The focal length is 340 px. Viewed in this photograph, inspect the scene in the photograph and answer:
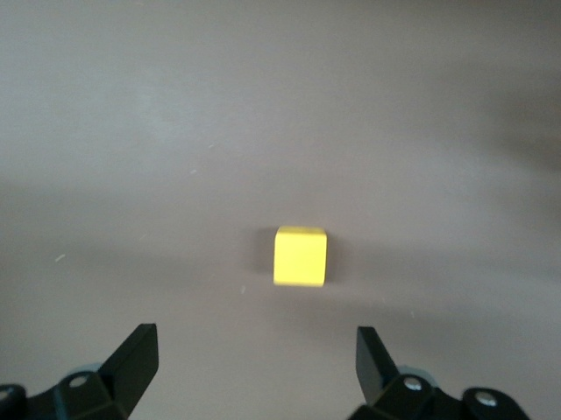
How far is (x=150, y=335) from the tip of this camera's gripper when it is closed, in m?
0.05

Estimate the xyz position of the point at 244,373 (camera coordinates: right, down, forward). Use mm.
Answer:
(-44, 189, 394)

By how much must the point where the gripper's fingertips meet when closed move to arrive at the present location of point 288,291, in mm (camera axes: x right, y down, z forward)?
(18, 31, 217)

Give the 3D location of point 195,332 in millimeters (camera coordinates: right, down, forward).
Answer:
(-101, 140, 392)

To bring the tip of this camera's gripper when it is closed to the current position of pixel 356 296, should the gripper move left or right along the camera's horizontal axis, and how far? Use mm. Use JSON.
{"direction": "right", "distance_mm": 92}

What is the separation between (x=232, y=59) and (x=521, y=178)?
328 millimetres

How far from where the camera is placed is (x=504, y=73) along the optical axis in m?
0.34

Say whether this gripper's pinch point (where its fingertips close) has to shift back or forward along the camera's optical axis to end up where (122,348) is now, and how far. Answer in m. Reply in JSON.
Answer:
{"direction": "back", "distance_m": 0.038}

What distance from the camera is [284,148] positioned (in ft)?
1.19

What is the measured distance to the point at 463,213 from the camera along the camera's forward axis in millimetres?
358

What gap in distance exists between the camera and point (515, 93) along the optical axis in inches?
13.47

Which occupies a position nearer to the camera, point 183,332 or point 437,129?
point 437,129

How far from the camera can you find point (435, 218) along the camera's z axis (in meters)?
0.36

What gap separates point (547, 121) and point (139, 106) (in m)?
0.43

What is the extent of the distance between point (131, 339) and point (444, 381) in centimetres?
37.6

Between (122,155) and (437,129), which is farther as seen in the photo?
(122,155)

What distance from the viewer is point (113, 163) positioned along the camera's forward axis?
1.235 feet

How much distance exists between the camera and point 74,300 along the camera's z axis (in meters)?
0.40

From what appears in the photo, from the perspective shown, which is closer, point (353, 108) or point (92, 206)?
point (353, 108)

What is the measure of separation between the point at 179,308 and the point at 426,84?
364 millimetres

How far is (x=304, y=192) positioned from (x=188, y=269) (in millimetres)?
158

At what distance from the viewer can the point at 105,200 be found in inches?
15.02

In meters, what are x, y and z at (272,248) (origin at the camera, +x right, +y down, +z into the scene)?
(-0.012, 0.041, 0.377)

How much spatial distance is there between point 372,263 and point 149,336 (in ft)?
0.91

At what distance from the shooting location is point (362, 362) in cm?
13.6
